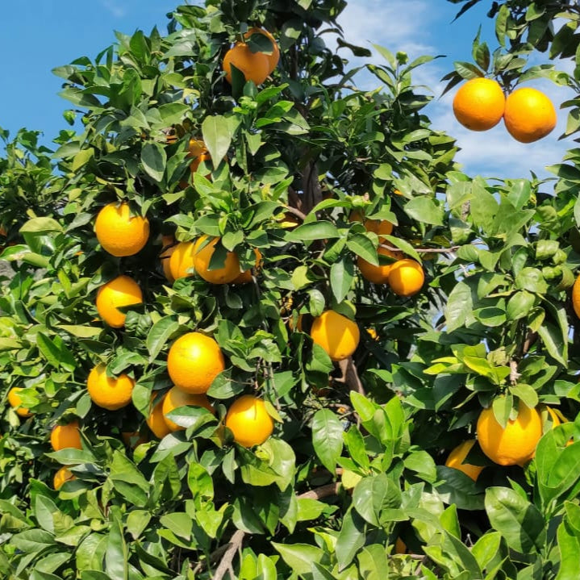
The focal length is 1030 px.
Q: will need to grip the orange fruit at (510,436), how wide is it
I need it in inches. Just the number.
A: 3.0
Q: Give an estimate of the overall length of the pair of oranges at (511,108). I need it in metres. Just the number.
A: 0.151
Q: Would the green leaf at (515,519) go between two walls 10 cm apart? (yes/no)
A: Yes.
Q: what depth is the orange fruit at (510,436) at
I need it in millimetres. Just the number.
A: 1218
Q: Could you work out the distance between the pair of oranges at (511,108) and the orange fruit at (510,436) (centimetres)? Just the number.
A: 51.5
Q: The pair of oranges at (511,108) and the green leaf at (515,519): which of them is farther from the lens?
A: pair of oranges
